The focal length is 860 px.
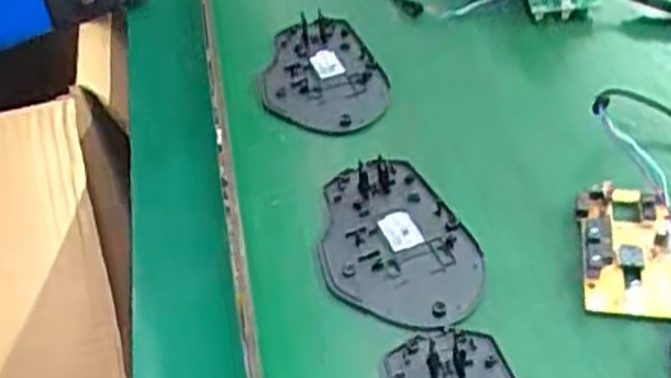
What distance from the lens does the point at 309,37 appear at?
572mm

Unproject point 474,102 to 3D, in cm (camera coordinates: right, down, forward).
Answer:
(8.7, -5.4, 54.0)

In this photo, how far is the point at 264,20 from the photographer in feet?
2.06

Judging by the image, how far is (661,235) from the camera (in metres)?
0.42

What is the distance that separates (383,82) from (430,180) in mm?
97

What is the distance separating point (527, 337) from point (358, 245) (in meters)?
0.10

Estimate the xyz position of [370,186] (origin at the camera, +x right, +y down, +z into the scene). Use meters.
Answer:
(0.019, -0.001, 0.461)

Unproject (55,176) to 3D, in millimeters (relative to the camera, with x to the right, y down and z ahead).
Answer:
(-171, -8, 518)

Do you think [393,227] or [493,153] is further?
[493,153]

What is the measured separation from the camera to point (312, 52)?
21.83 inches

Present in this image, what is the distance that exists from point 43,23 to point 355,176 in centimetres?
28.0

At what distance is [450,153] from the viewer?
49.5 cm

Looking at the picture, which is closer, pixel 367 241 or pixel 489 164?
pixel 367 241

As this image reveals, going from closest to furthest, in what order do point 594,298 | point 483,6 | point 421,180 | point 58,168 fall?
1. point 594,298
2. point 421,180
3. point 58,168
4. point 483,6

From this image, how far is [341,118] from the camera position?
51.4 centimetres

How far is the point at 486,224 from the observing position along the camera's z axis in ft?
1.46

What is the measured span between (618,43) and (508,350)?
0.27 meters

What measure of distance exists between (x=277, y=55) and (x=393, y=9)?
4.02 inches

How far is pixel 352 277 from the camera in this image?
417 millimetres

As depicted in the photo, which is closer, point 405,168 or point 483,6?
point 405,168

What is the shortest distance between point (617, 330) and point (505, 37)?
0.820 ft

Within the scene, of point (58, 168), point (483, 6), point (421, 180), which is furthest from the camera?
point (483, 6)

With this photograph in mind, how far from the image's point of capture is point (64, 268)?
1.675 ft
